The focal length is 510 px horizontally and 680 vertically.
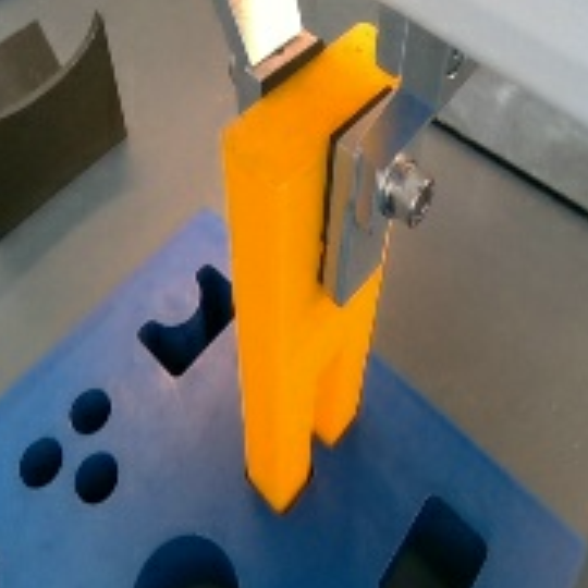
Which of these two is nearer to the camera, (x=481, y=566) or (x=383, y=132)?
(x=383, y=132)

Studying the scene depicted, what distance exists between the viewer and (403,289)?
0.335 m

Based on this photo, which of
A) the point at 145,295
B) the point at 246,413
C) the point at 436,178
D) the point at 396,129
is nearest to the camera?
the point at 396,129

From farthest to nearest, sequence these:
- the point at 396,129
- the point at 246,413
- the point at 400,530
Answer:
the point at 400,530 > the point at 246,413 > the point at 396,129

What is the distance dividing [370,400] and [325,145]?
138 mm

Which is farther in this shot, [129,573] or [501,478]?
[501,478]

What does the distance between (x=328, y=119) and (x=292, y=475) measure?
0.114 m

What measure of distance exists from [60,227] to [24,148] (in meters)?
0.044

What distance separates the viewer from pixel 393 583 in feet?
0.799

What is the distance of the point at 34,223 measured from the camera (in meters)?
0.359

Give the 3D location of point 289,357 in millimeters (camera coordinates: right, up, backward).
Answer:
(-2, -14, -151)

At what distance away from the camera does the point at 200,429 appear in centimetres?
22.7

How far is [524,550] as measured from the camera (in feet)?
0.667

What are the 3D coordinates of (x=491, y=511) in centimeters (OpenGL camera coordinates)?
(8.3, -6.8, -21.1)

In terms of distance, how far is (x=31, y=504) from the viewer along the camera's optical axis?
20.7cm

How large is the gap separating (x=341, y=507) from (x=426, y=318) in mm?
141

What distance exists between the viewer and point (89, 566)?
0.640 feet

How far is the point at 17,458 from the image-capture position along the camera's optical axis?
0.712ft

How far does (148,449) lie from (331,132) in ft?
0.486

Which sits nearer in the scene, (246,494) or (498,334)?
(246,494)

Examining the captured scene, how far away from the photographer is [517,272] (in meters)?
0.345

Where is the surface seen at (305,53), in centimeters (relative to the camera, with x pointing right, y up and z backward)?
(0.3, 4.5, -13.1)

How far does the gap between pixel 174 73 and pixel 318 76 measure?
0.352m
